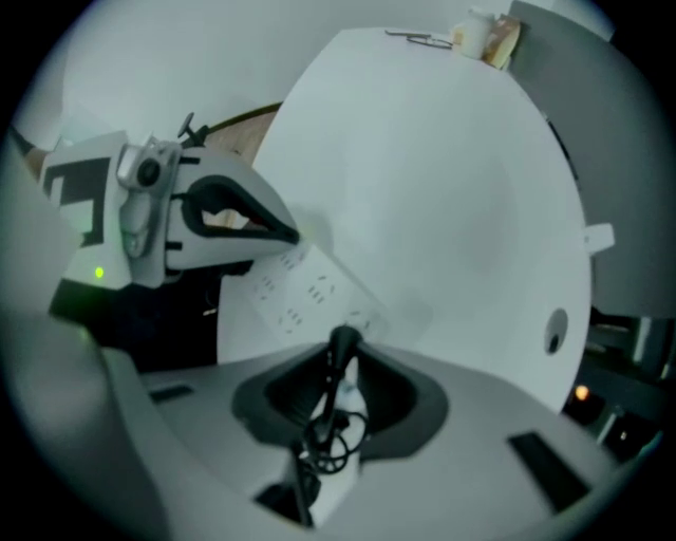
### Find how much deeper the surface at (408, 228) is than the surface at (381, 357) in this image. Use mm. A rough figure will do.
I'd say 78 millimetres.

### Find how much deeper the surface at (396, 338) is than the surface at (289, 221) in this image. Use mm. A rough figure will do.
I'd say 25 millimetres.

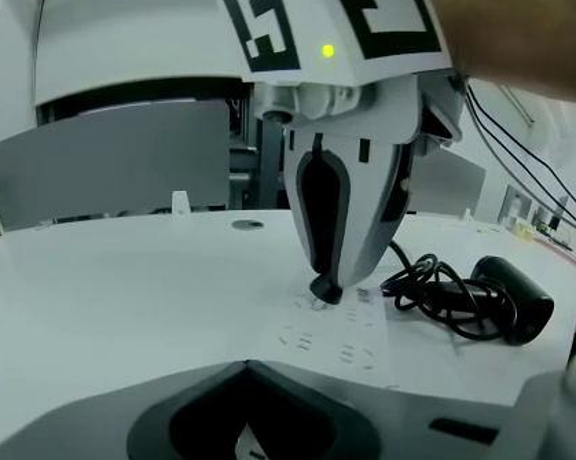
### Find how much deeper the surface at (272, 208) is than the surface at (294, 103) in this image. Use mm. A rough figure will do.
I'd say 769 millimetres.

